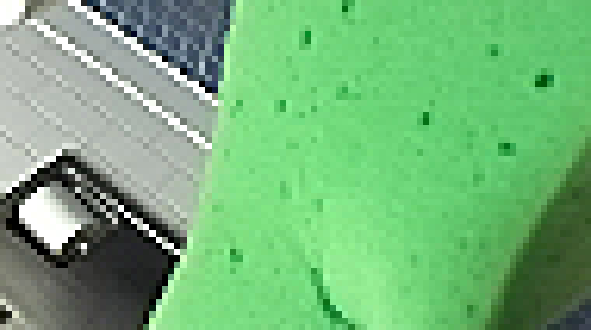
(1) How far is point <21, 52> to point <158, 15> (cm)? Number only.
Solution: 28.9
(2) Distance, point <59, 277> to point <171, 214> (cm)? Number only.
Solution: 20.1
(3) Where along the depth axis is point <158, 52>, counting from the camera (cm)? Number only.
Solution: 115.3
(4) is point <189, 165> more distant from the lens than point <59, 277>
Yes or no?
Solution: yes
(5) Is the gap between the camera and point <171, 214> smaller than 40 cm? Yes or no?
Solution: no
(6) camera to point <21, 52> distance pls
Report lengths in cm. Number only.
Solution: 111.2
(7) What is the Euclidean distance between point <189, 165> and point <46, 96> (cm)? Number only.
Solution: 31.1
